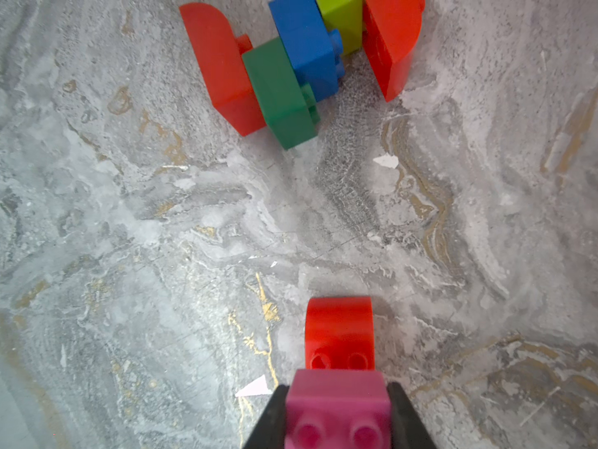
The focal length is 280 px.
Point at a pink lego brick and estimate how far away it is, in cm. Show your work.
Position in the image: (337, 439)
Endpoints: (286, 431), (390, 432)
Span in the image = √((390 − 286)² + (432 − 431)²) = 104 px
True span ≈ 2.9 cm
Distance = focal length × true span / span in the image = 280 × 2.9 / 104 = 7.8 cm
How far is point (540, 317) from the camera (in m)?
0.137
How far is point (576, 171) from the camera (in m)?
0.139
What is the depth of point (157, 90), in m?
0.157
